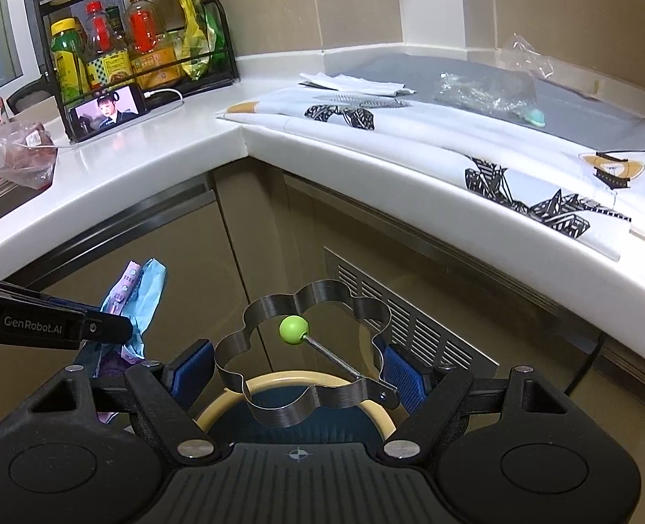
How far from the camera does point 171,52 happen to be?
0.611m

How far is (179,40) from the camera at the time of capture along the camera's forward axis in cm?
62.9

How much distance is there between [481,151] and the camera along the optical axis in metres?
0.207

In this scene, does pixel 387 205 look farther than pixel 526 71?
No

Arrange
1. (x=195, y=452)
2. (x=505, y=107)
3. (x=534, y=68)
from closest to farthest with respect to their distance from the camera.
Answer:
(x=195, y=452) < (x=505, y=107) < (x=534, y=68)

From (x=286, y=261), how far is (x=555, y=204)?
15.79 inches

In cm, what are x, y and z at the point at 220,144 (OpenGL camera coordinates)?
(-11.4, 13.4, -36.8)

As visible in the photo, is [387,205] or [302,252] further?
[302,252]

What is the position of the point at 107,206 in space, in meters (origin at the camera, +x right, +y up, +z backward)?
(-0.222, 0.059, -0.311)

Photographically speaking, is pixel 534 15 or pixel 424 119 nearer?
pixel 424 119

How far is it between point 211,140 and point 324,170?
153 millimetres

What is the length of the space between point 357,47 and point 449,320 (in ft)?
1.719

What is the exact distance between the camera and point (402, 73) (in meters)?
0.514

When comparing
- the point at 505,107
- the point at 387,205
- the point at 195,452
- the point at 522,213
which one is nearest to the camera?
the point at 195,452

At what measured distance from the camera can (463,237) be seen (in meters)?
0.206

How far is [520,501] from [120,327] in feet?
0.739

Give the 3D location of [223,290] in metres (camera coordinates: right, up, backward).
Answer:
(-0.138, -0.040, -0.476)

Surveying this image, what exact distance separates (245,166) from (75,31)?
545 mm

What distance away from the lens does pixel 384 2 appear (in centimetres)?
54.7

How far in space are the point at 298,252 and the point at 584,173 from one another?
0.355 metres

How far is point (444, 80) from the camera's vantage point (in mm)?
446

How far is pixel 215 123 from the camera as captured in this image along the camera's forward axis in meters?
0.406

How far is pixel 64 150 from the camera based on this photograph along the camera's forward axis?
1.726ft
